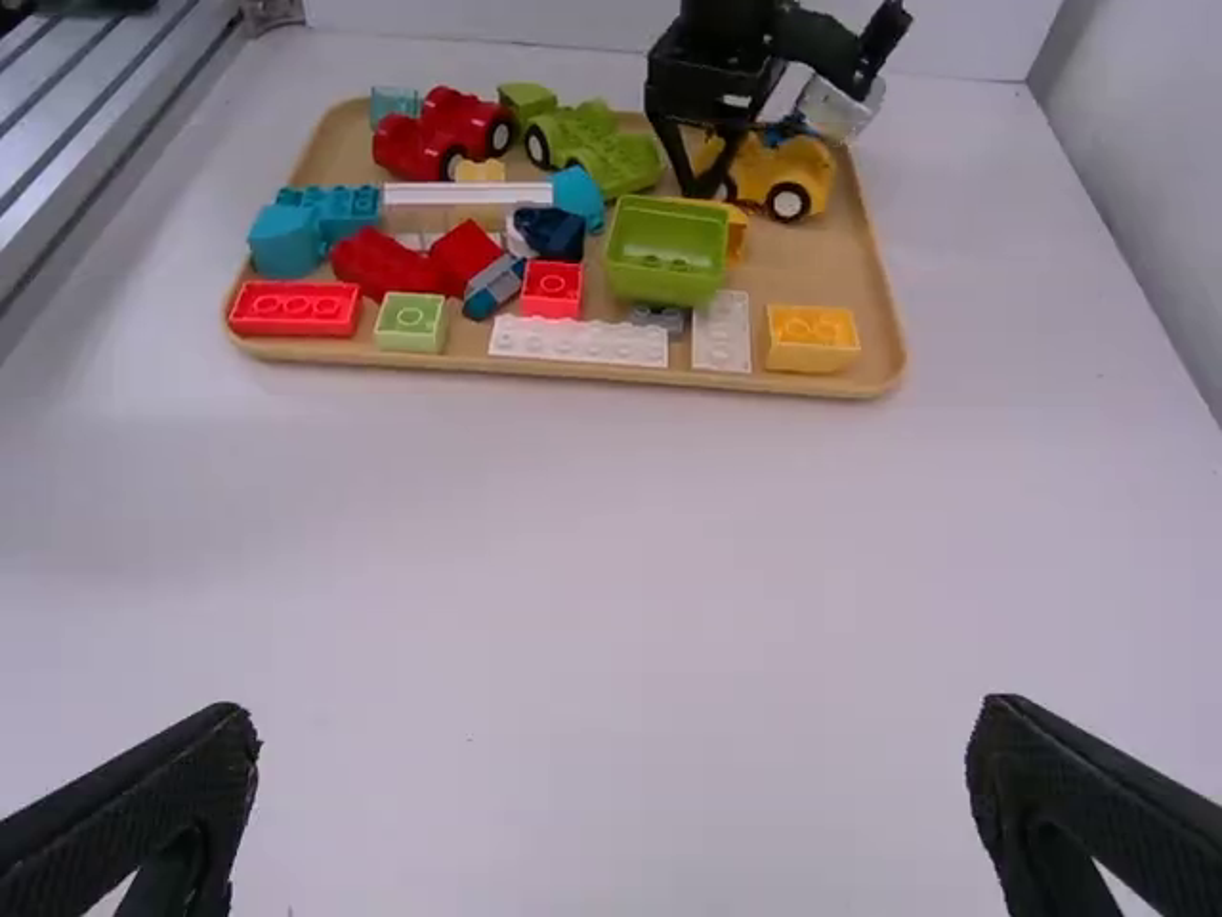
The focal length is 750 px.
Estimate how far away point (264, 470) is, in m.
0.361
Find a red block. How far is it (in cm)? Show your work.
Position in the image: (270, 306)
Endpoints: (232, 307), (358, 310)
Apparent span = √((358 − 232)² + (310 − 307)²) = 126 px
True span ≈ 6.9 cm
Depth = focal length × true span ÷ apparent span = 750 × 6.9 ÷ 126 = 41.1 cm
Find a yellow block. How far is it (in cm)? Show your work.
Position in the image: (812, 339)
Endpoints: (771, 338), (858, 341)
Apparent span = √((858 − 771)² + (341 − 338)²) = 87 px
True span ≈ 4.8 cm
Depth = focal length × true span ÷ apparent span = 750 × 4.8 ÷ 87 = 41.4 cm
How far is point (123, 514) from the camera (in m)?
0.342
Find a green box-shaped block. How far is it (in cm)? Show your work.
Position in the image: (663, 256)
Endpoints: (608, 244), (724, 260)
Apparent span = √((724 − 608)² + (260 − 244)²) = 117 px
True span ≈ 6.6 cm
Depth = focal length × true span ÷ apparent span = 750 × 6.6 ÷ 117 = 42.3 cm
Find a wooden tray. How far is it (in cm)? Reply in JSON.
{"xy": [821, 262], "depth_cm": 47.7}
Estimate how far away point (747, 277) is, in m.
0.463
